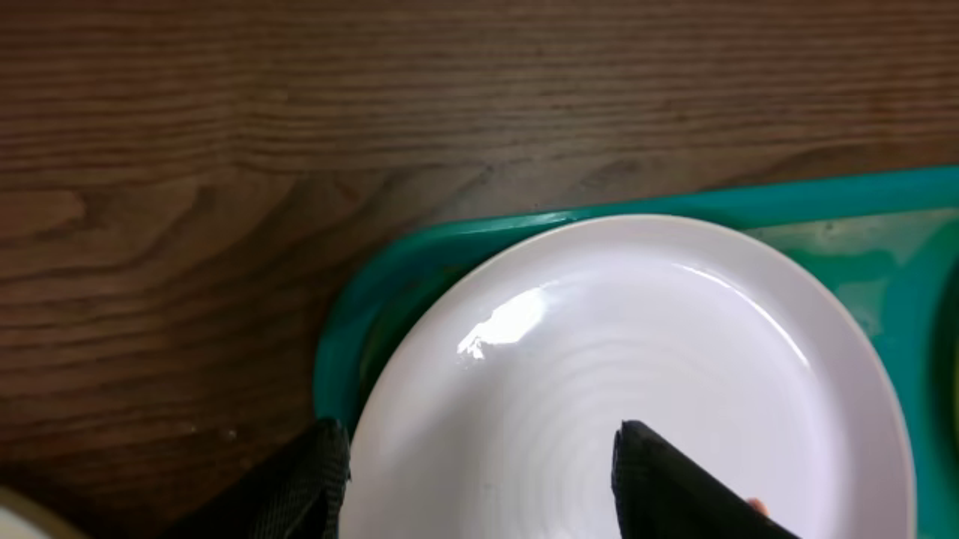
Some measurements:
Input: What 3D move, in the hand's own frame, puts the fingertips on the tray at pixel [863, 226]?
(a) right 149 mm / up 5 mm / forward 105 mm
(b) left 149 mm / up 5 mm / forward 105 mm
Output: a
Input: How far in front of the end effector tip, along its axis, is the white plate at pixel [640, 316]?
(a) 51 mm
(b) 117 mm
(c) 77 mm
Output: c
Input: How far laterally do the gripper fingers have to travel to be aligned with the white plate at pixel [640, 316]?
(a) left 57 mm
(b) right 57 mm
Output: b
